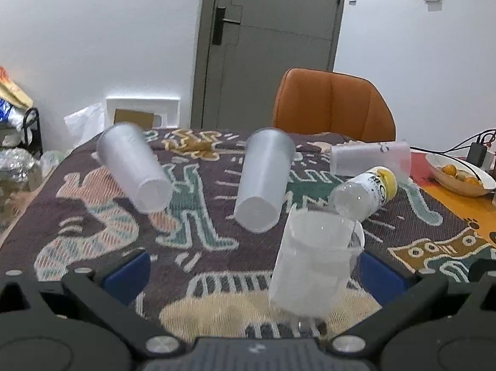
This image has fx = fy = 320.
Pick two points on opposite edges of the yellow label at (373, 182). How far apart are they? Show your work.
Actual size ≈ 5.8 cm
Edges: (367, 170), (385, 204)
Size in the image = sqrt((385 - 367)^2 + (204 - 170)^2) = 38 px
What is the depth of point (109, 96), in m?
1.720
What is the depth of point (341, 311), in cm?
29.1
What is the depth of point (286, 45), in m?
1.851
